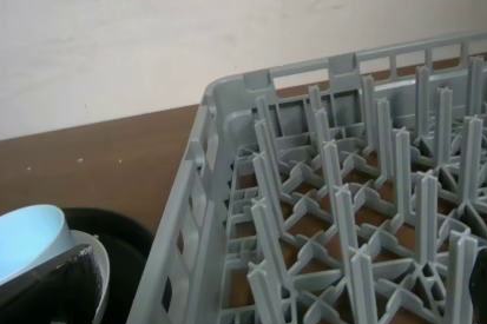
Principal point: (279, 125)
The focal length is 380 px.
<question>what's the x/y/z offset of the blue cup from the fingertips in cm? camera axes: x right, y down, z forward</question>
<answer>-19.0, 4.7, 19.1</answer>
